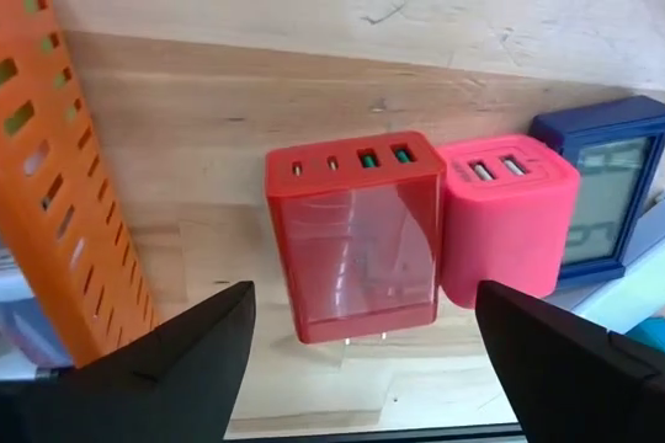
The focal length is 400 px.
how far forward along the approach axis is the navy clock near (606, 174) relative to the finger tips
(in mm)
18 mm.
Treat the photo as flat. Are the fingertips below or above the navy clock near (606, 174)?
Below.
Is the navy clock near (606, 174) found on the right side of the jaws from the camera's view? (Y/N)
Y.
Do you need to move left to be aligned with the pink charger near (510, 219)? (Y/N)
N.
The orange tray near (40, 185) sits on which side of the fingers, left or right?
Left.
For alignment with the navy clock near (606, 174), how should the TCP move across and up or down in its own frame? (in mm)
Right: 70 mm, up: 30 mm.
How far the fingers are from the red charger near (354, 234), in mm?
19 mm.
